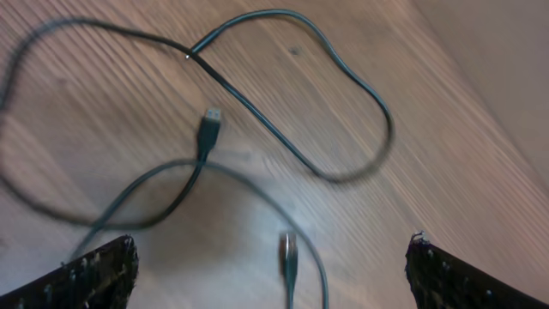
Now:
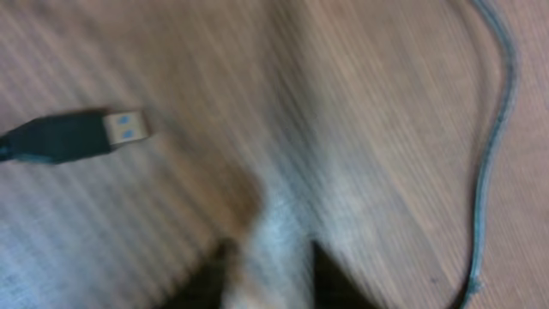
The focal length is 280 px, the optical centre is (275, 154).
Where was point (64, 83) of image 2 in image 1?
out of view
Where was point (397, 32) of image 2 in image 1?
out of view
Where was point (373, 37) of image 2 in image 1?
out of view
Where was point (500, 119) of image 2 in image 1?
out of view
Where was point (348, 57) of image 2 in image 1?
out of view
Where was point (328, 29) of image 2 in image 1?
out of view
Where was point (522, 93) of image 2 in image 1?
out of view
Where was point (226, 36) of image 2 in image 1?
out of view
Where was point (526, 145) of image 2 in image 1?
out of view
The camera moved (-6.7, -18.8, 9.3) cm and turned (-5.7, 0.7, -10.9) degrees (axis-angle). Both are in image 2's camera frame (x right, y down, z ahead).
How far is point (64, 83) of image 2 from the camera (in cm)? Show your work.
Match in image 1: out of view, so can't triangulate
Estimated depth: about 11.3 cm
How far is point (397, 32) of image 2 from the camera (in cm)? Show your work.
Match in image 1: out of view, so can't triangulate
Estimated depth: about 15.5 cm
